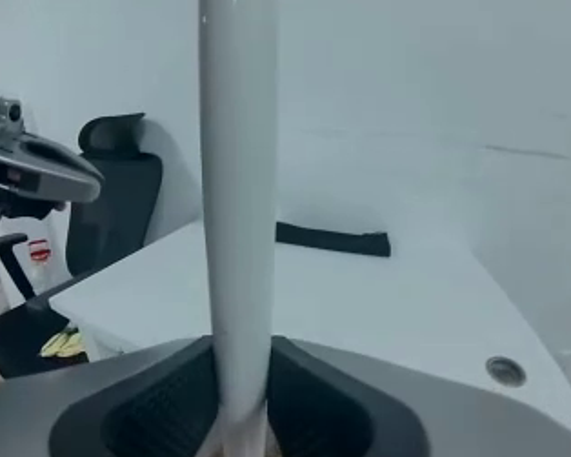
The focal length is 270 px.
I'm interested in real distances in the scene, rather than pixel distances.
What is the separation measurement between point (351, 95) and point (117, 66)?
903 mm

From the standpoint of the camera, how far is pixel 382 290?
0.573 m

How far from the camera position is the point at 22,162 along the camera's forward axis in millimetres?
170

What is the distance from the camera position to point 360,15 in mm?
634

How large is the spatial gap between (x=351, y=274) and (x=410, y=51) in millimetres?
599

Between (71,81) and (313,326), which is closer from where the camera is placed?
(313,326)

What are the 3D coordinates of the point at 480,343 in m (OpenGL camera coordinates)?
(0.333, -0.194, -0.411)

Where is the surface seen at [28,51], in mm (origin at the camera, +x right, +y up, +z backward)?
(-1416, 988, -967)

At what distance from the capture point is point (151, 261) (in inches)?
24.27

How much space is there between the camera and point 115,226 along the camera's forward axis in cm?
88.6

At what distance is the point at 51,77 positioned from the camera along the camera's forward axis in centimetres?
97.3

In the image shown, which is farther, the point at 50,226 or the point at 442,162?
the point at 50,226

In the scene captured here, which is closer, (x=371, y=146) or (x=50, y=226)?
(x=371, y=146)

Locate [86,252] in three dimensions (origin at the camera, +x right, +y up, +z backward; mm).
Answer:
(-791, -106, -935)

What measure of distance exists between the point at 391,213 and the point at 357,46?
0.480 m

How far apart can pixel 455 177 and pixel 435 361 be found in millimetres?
530

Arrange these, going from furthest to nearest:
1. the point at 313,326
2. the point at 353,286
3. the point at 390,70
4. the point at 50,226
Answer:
the point at 50,226 > the point at 390,70 > the point at 353,286 > the point at 313,326

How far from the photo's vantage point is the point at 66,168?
204 mm

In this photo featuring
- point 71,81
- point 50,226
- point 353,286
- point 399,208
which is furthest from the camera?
point 50,226

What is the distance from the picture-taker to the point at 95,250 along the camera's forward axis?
3.027ft

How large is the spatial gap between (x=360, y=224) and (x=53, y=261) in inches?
67.39

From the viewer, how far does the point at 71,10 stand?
82.5 cm

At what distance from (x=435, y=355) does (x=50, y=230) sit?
6.018ft
